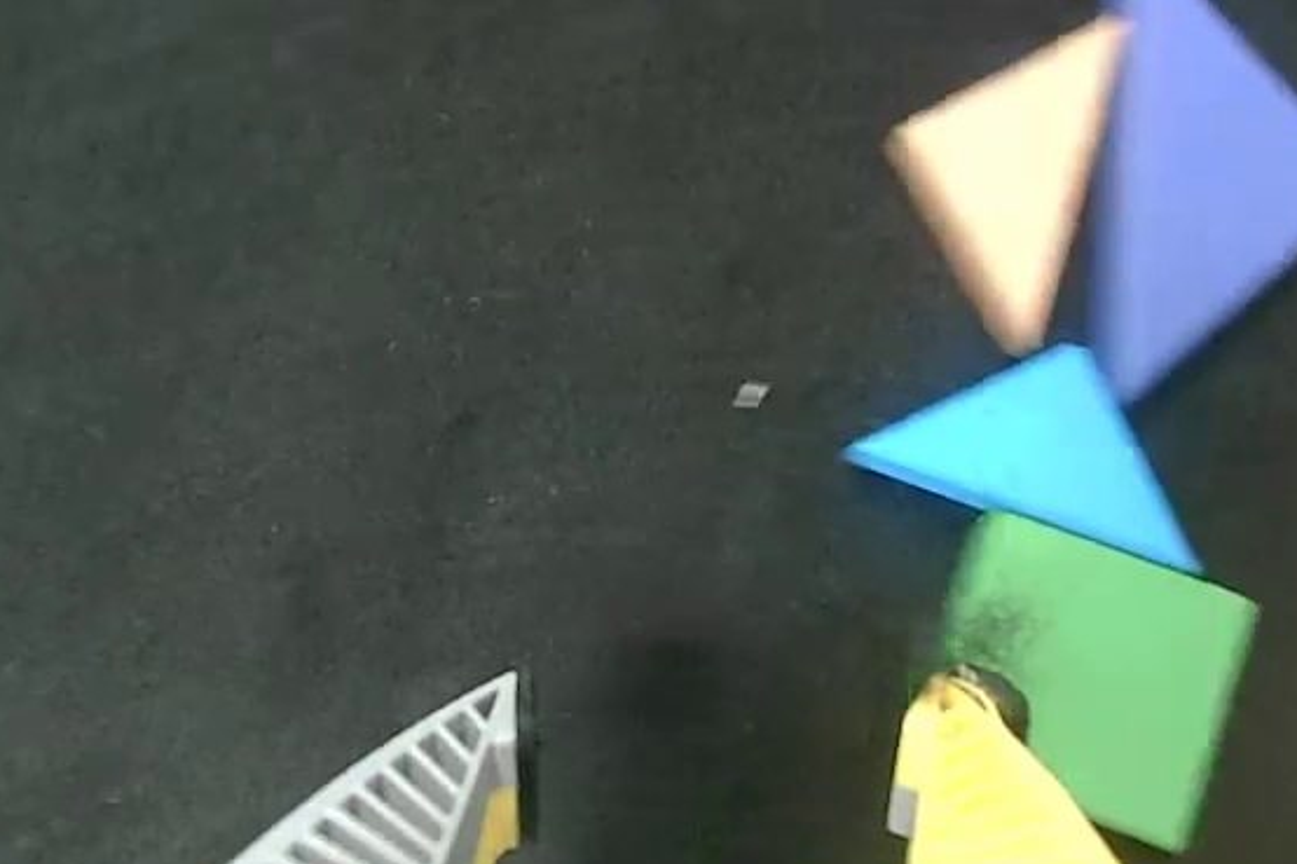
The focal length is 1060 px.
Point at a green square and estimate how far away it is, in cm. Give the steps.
Position in the image: (1110, 668)
Edges: (947, 635), (1222, 727)
Apparent span = √((1222 - 947)² + (727 - 635)²) = 290 px
Real span ≈ 3.6 cm
Distance = focal length × real span / apparent span = 1060 × 3.6 / 290 = 13.2 cm
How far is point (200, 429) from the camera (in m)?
0.15
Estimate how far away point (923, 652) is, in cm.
14.6
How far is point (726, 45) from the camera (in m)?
0.15
